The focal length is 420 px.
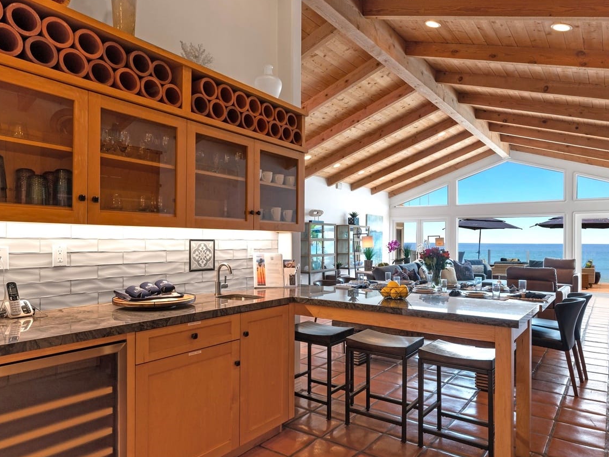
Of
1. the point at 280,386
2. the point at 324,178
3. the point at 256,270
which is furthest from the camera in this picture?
the point at 324,178

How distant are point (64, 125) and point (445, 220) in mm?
11418

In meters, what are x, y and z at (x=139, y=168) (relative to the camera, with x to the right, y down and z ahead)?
(-0.87, -0.31, 2.24)

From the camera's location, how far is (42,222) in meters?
1.84

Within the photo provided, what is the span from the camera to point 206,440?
2.13m

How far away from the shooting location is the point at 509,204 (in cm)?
1122

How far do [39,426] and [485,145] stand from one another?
1086cm

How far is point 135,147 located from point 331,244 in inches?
312

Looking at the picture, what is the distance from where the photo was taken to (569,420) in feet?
9.59

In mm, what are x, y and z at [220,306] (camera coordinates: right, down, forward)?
(-462, 429, 2306)

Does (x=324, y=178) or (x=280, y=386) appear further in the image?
(x=324, y=178)

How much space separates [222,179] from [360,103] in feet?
16.5

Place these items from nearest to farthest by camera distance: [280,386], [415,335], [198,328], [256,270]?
[198,328]
[280,386]
[256,270]
[415,335]

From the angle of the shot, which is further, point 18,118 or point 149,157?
point 149,157

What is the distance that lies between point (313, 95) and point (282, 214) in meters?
3.67

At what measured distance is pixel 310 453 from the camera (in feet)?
7.99

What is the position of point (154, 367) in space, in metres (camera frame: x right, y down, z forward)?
(-0.68, 0.63, 1.88)

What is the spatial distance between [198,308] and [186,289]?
0.63 meters

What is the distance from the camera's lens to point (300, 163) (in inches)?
131

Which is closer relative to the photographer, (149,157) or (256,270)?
(149,157)

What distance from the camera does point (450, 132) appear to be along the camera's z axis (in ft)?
31.8

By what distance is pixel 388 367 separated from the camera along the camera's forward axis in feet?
13.4

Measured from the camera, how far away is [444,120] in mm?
8822
